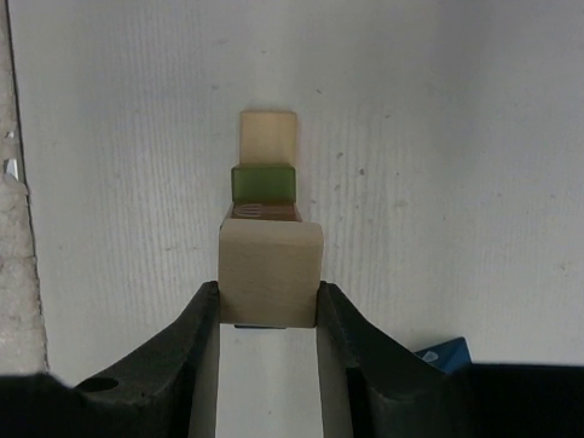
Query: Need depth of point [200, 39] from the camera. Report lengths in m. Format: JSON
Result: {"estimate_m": 0.25}
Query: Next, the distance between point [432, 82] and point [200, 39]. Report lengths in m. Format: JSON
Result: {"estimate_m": 0.13}
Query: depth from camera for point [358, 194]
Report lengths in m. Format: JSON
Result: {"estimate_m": 0.27}
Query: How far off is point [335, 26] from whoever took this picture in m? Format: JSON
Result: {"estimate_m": 0.25}
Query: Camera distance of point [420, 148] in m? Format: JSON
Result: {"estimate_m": 0.27}
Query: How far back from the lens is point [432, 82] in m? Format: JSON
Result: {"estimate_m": 0.26}
